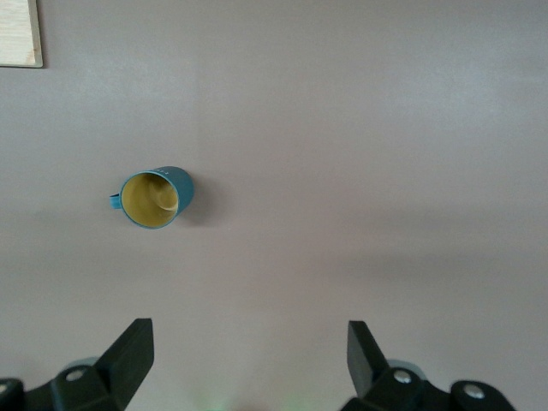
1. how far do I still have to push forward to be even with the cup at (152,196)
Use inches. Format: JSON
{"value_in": 15.3}
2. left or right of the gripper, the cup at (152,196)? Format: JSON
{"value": "left"}
